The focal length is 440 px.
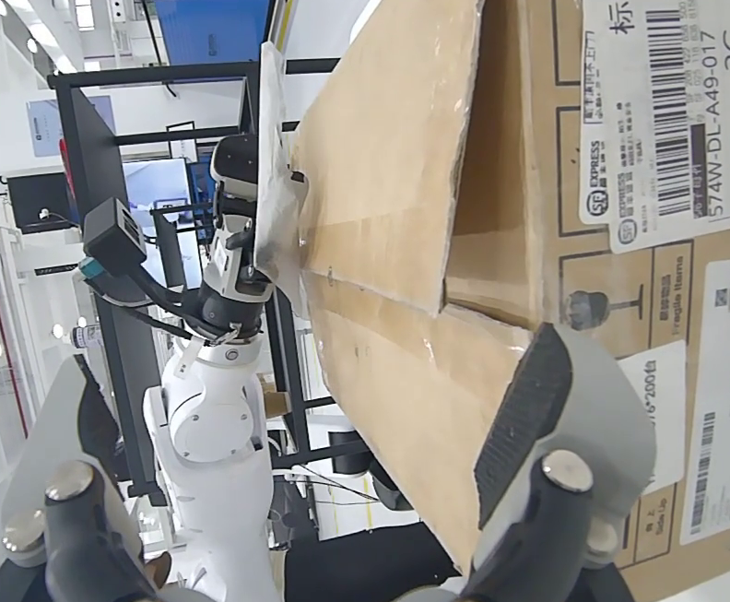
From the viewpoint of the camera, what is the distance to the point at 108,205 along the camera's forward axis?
331mm

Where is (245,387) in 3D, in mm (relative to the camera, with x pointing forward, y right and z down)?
(401, -112, 85)

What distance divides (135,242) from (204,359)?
11.5 centimetres

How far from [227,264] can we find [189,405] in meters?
0.132

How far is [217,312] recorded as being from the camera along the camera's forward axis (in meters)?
0.358

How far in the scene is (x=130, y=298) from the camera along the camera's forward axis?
335 mm

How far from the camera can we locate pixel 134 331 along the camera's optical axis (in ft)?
3.002

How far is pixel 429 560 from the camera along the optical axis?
0.913 m

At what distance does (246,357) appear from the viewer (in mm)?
384

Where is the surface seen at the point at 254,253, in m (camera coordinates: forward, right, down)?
(0.322, -0.083, -0.030)

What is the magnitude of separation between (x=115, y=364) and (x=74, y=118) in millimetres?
453

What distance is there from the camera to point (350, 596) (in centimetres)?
82.7

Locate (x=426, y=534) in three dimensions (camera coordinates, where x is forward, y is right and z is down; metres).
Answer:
(0.947, 0.123, 0.504)

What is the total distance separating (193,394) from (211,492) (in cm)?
10.6

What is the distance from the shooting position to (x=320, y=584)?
0.824 meters

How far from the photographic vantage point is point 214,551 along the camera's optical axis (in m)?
0.436
